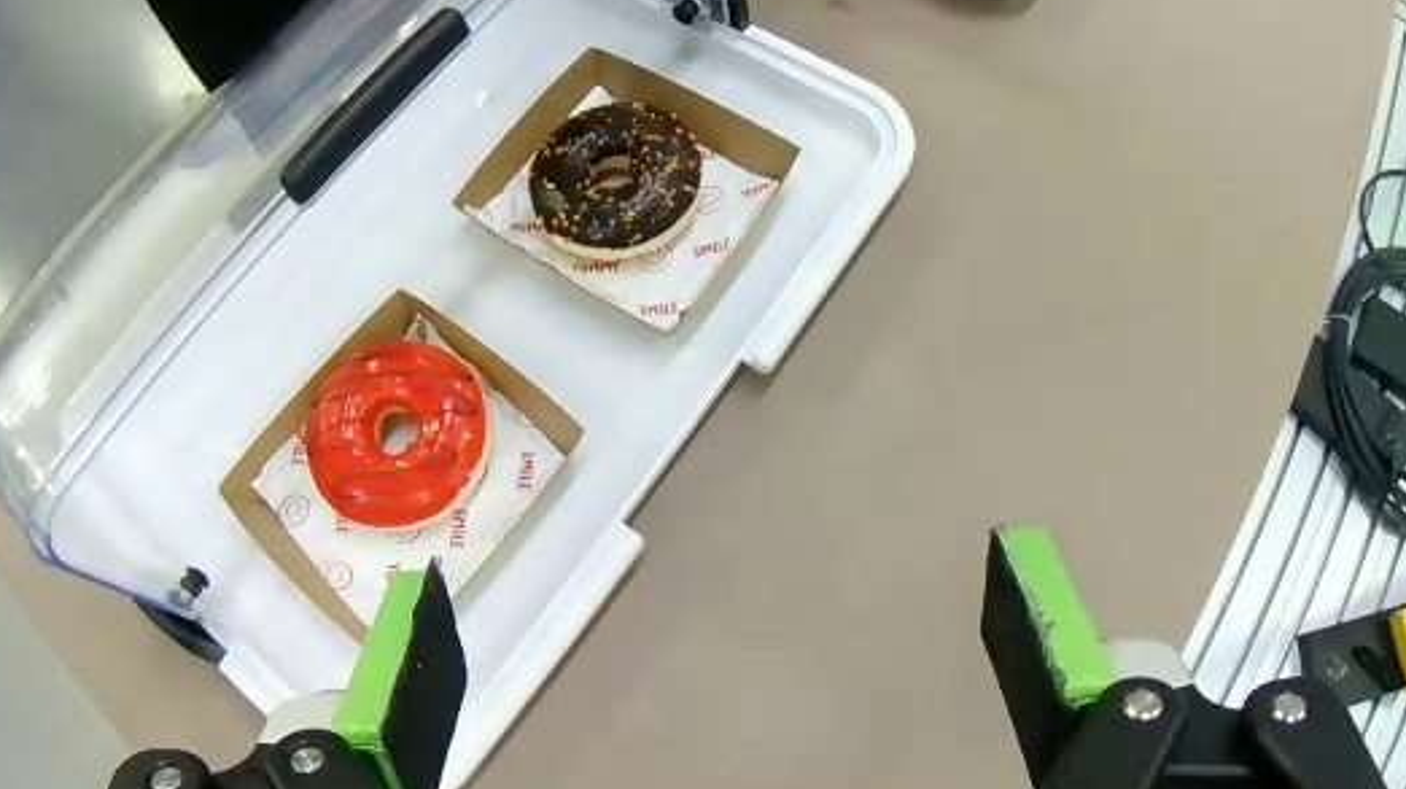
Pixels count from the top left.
the on-screen vertical direction for getting the chocolate donut at [618, 176] to the red-glazed donut at [383, 488] is down
The direction the red-glazed donut at [383, 488] must move sideways to be horizontally centred in the image is right.
Which way the chocolate donut at [618, 176] moves to reach the red-glazed donut at [383, 488], left or right in the image: left.
